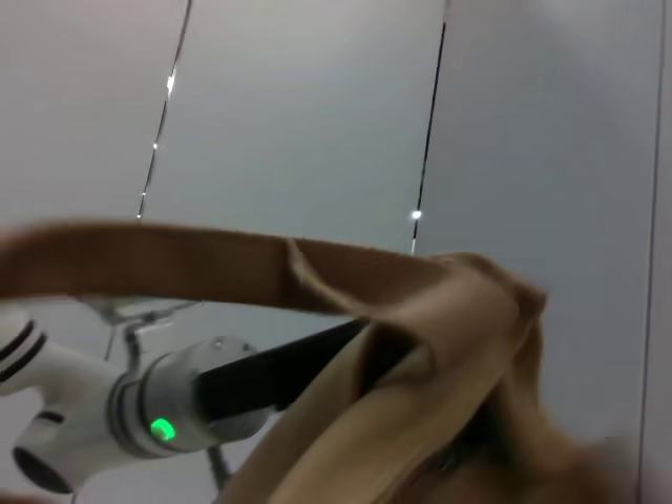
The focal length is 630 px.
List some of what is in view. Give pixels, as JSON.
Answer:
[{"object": "webbing handle", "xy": [210, 263]}]

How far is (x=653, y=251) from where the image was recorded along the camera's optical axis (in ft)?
2.053

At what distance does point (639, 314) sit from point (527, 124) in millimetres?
316

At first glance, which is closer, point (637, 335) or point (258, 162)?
point (637, 335)

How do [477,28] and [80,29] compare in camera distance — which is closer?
[80,29]

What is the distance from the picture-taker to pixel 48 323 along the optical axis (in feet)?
2.421

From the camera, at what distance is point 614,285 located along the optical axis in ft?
2.138

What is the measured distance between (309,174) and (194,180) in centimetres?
16.8

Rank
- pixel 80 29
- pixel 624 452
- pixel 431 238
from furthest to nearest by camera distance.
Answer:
pixel 431 238
pixel 80 29
pixel 624 452

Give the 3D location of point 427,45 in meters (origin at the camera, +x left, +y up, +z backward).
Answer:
(-0.138, 0.340, -1.045)

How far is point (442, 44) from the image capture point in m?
1.067

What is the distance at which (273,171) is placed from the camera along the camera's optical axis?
0.888 m

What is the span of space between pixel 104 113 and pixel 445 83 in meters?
0.531

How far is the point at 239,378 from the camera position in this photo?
24.9 cm

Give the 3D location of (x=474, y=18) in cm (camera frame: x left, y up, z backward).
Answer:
(-20.7, 37.2, -101.2)

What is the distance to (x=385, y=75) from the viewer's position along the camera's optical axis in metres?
1.001

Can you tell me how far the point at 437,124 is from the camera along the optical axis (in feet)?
3.348

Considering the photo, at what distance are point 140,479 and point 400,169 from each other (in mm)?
567
